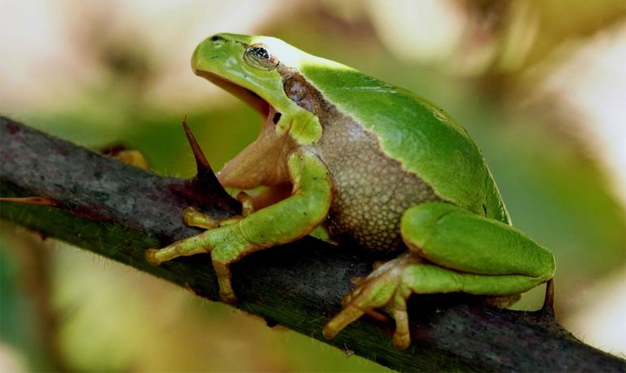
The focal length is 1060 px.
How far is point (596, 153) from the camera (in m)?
0.141
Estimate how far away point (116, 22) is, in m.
0.146
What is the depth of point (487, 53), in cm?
14.8
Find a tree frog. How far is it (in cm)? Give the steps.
Pixel: (359, 183)
Opposite edges: (192, 66), (538, 284)
Apparent size = sqrt((538 - 192)^2 + (284 - 66)^2) = 409 px
Actual size: about 4.1 cm
Depth = focal length * actual size / apparent size = 1060 * 4.1 / 409 = 10.6 cm
